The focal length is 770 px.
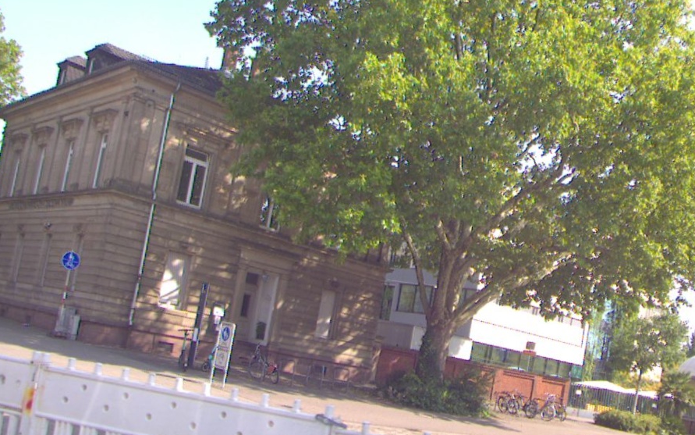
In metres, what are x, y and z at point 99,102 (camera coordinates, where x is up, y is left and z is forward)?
(4.18, 9.53, 32.80)

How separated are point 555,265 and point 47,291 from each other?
71.0ft

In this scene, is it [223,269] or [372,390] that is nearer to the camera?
[372,390]

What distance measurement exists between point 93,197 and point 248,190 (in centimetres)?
574

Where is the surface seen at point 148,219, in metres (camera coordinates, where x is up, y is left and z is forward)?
(-0.19, 7.19, 29.91)

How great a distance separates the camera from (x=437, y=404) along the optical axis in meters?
27.1

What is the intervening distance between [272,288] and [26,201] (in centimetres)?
1174

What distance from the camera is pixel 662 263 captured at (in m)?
24.9

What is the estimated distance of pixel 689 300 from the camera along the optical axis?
2537 cm

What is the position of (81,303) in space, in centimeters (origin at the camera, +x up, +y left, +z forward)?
(-309, 953, 2953)

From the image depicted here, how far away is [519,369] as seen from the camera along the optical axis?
135 feet

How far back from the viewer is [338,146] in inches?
932

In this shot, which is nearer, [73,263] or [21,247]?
[73,263]

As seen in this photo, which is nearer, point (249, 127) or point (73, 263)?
point (249, 127)

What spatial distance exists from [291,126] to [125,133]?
632 centimetres

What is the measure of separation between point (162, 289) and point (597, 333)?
51605 mm

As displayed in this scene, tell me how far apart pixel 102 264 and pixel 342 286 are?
10555 mm

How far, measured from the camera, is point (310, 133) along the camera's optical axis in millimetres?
25908

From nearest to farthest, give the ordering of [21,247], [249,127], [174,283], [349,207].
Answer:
1. [349,207]
2. [249,127]
3. [174,283]
4. [21,247]

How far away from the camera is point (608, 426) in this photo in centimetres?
3359

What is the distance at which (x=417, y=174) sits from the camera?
25015 millimetres

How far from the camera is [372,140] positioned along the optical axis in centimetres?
2293

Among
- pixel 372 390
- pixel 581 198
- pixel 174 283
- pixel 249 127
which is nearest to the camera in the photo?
pixel 581 198
